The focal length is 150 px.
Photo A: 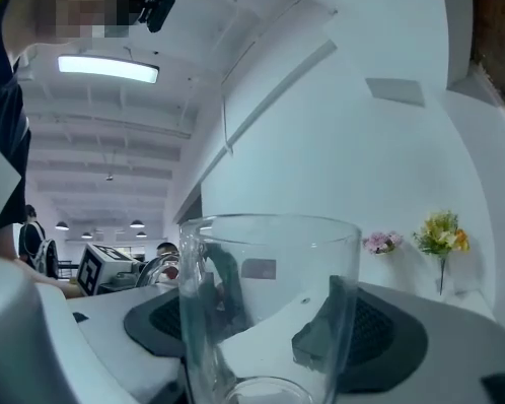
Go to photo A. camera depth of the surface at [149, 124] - 7.8 feet
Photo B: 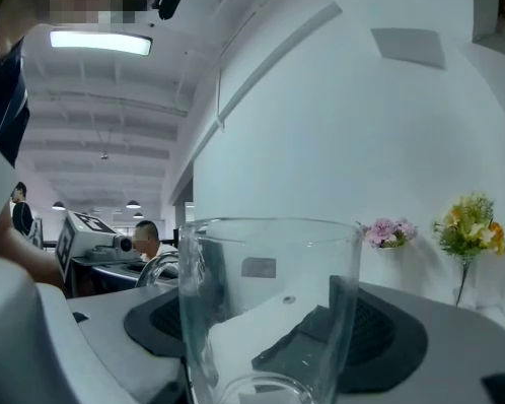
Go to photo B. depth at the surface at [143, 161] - 14.3 feet
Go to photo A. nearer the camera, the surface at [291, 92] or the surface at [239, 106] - the surface at [291, 92]
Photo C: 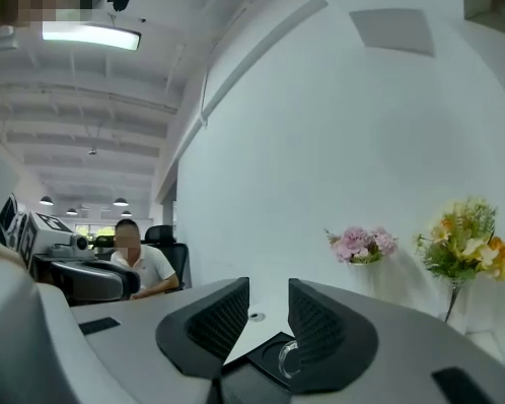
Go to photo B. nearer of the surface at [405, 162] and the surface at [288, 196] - the surface at [405, 162]
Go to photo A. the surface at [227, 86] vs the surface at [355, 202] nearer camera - the surface at [355, 202]
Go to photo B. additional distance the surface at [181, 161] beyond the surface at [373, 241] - 7.7 feet
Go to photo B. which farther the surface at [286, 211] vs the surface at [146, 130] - the surface at [146, 130]
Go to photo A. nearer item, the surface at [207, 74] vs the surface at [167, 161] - the surface at [207, 74]
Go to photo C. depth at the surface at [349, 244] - 0.9 feet
